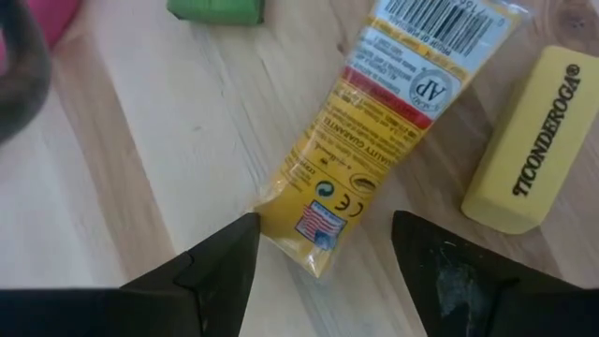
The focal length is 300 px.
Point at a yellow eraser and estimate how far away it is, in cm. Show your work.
Location: (533, 140)
Edges: (493, 228), (580, 52)
Apparent size = √((580 − 493)² + (228 − 52)²) = 196 px
Physical size ≈ 5.7 cm
Depth = focal length × physical size ÷ apparent size = 300 × 5.7 ÷ 196 = 8.7 cm
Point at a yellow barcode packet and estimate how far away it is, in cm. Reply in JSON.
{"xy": [375, 140], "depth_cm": 9.1}
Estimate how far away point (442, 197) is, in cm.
10.5
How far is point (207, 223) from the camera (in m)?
0.119
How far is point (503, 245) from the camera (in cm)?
10.2
